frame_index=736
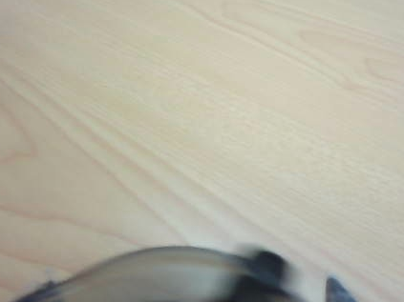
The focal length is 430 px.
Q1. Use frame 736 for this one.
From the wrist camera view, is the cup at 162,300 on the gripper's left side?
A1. yes

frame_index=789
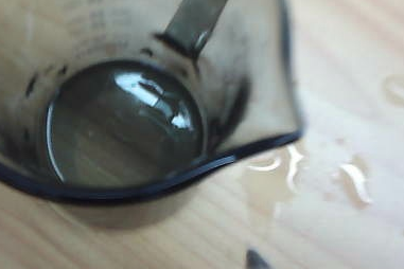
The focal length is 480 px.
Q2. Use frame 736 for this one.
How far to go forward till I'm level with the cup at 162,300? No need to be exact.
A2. 3 centimetres

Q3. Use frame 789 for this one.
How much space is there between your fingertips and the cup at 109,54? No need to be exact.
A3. 6 centimetres

